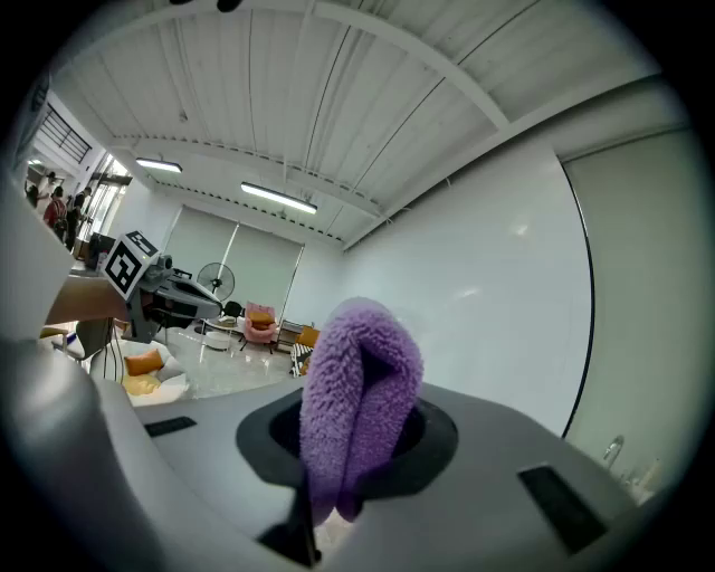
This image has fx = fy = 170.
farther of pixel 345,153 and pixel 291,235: Pixel 291,235
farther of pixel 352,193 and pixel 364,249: Pixel 364,249
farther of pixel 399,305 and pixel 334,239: Pixel 334,239
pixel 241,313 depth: 3.46 metres
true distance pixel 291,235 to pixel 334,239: 1.09 metres
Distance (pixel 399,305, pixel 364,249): 1.77 metres
